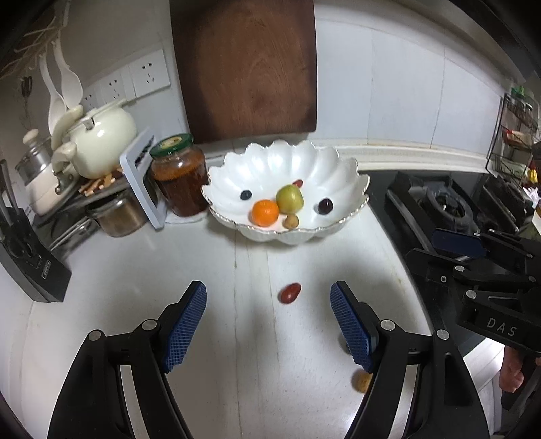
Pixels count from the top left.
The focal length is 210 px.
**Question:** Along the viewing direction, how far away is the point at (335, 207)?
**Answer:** Approximately 35.3 centimetres.

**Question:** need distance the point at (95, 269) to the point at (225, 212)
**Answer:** Approximately 30.7 centimetres.

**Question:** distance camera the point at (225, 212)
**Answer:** Approximately 33.7 centimetres.

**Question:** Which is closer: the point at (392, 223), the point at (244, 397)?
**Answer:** The point at (244, 397).

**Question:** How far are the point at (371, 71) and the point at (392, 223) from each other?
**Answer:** Approximately 34.5 centimetres.

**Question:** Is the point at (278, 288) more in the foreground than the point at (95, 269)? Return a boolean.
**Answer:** True

